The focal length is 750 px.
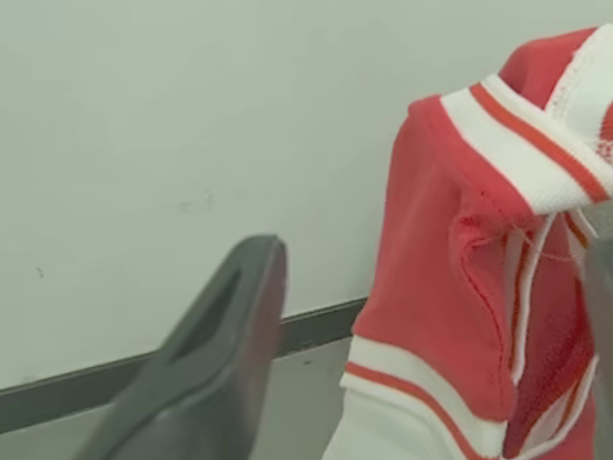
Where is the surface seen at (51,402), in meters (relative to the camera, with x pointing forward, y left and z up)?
(0.739, 0.235, -0.162)

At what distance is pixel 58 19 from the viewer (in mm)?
557

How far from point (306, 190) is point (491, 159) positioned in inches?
21.93

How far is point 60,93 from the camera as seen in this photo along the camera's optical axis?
1.927ft

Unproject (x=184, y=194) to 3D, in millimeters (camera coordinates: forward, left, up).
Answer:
(672, 103, 31)

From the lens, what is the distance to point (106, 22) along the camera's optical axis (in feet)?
1.867

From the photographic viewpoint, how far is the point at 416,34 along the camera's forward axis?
2.188ft

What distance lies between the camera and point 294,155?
2.269 feet

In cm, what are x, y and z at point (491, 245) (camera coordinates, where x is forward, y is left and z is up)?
(15.9, -4.1, -0.3)

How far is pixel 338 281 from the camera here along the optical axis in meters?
0.802

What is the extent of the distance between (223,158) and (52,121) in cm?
14.0

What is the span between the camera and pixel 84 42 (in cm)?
57.3

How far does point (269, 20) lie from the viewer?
0.611 meters

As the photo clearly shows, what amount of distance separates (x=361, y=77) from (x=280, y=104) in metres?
0.077

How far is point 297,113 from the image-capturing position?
0.669m

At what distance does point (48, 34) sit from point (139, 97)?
0.262ft

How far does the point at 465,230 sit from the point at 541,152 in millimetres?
27

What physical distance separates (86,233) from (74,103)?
11.8 centimetres
